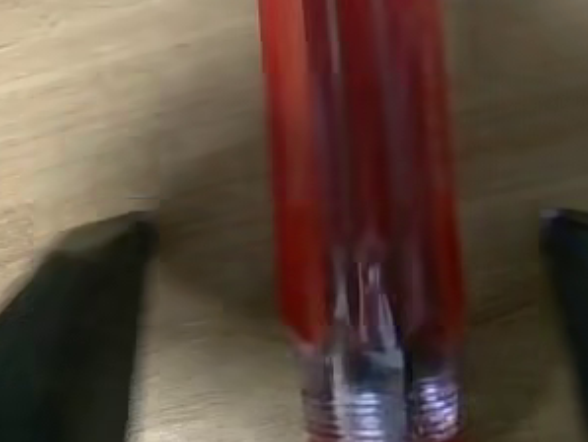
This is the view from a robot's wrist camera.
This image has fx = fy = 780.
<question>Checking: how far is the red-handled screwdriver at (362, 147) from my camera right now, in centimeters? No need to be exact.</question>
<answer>I'd estimate 9 centimeters.</answer>
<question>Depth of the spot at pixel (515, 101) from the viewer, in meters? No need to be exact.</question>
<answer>0.11 meters.</answer>
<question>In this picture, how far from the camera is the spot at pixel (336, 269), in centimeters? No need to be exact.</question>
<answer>It's roughly 9 centimeters from the lens.</answer>
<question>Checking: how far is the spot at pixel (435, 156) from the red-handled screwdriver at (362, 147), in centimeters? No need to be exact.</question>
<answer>Roughly 1 centimeter in a straight line.</answer>
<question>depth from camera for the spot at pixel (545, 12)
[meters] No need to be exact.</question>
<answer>It's about 0.11 meters away.</answer>
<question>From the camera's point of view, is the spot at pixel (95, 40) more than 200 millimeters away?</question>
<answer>nope</answer>
